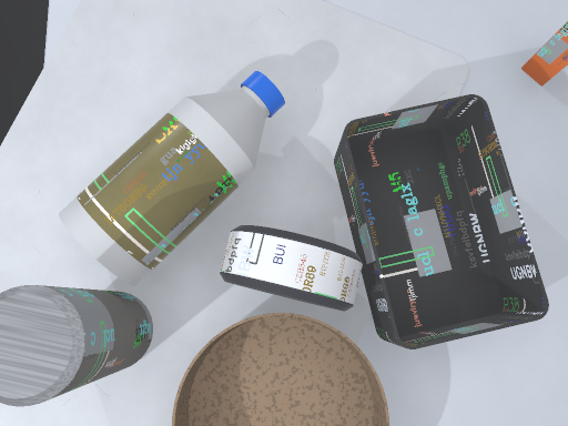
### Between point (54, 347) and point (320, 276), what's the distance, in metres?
0.136 meters

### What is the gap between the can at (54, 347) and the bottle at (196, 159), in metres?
0.009 meters

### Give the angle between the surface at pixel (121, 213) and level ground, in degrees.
7 deg

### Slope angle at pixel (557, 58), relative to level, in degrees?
90 deg

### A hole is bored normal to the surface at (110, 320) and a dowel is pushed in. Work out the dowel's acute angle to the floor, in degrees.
0 deg

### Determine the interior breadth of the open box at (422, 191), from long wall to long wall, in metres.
0.088 meters

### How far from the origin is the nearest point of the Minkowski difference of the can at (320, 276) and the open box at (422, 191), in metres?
0.005 meters

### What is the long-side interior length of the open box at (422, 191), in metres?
0.137 meters

